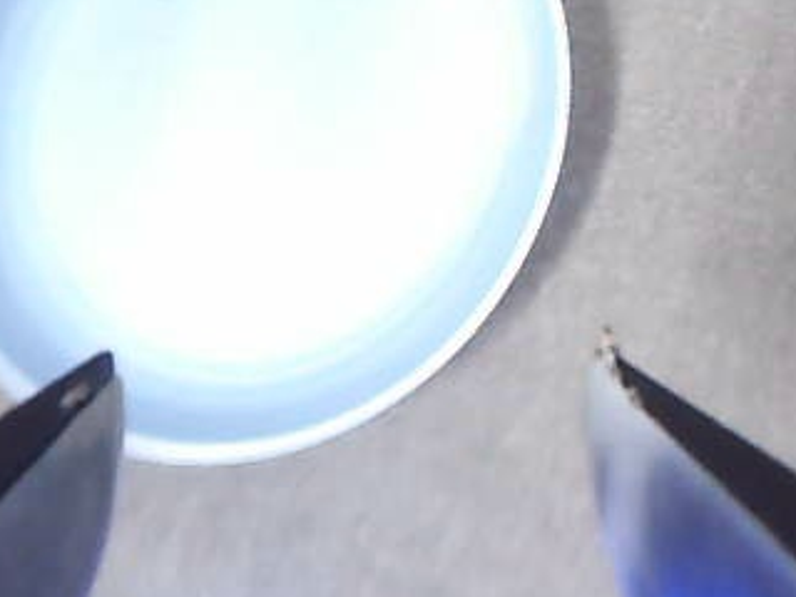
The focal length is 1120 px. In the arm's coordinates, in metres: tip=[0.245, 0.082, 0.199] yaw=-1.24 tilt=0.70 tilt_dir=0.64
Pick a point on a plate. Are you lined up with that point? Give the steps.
Plate: pixel (240, 100)
Spot straight below the gripper: (525, 477)
Offset right in the picture: about -0.083 m
Offset up in the picture: about 0.110 m
Picture right, in the arm's axes = (cos(yaw), sin(yaw)) = (cos(-1.24), sin(-1.24)) = (0.325, -0.946)
Picture up, in the arm's axes = (-sin(yaw), cos(yaw)) = (0.946, 0.325)
Move = offset right * picture right + offset up * picture up = -0.083 * (0.325, -0.946) + 0.110 * (0.946, 0.325) = (0.077, 0.114) m
Goal = tip + move = (0.245, 0.082) + (0.077, 0.114) = (0.322, 0.196) m
Length of the move = sqrt(0.077^2 + 0.114^2) = 0.138 m
Lined up (within 0.02 m)? 0.138 >= 0.02, so no
